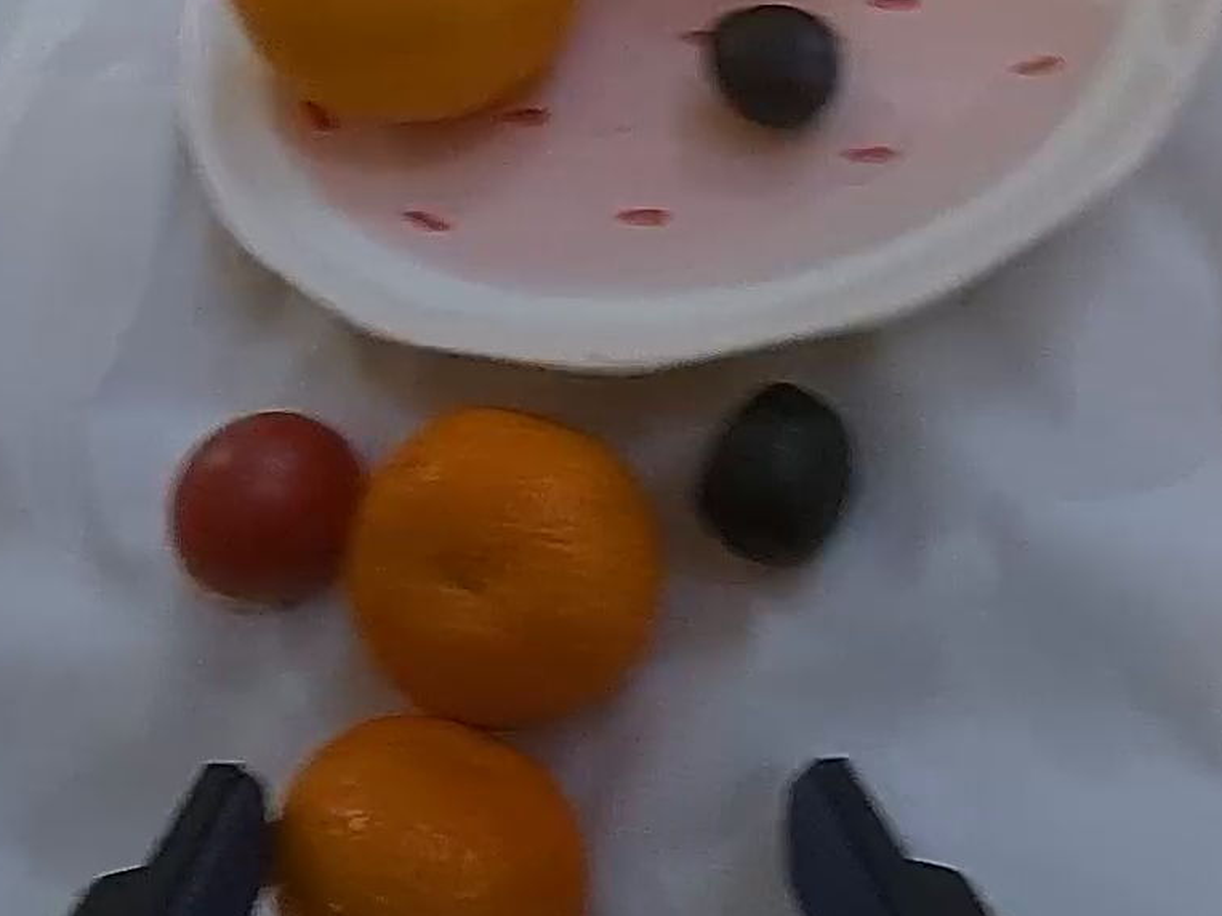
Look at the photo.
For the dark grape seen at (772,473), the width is 2.0 centimetres.
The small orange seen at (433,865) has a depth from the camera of 11.6 centimetres.
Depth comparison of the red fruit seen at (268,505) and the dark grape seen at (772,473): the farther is the red fruit.
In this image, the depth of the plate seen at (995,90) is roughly 13.7 centimetres.
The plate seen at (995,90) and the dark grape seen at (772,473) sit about 8.0 centimetres from each other.
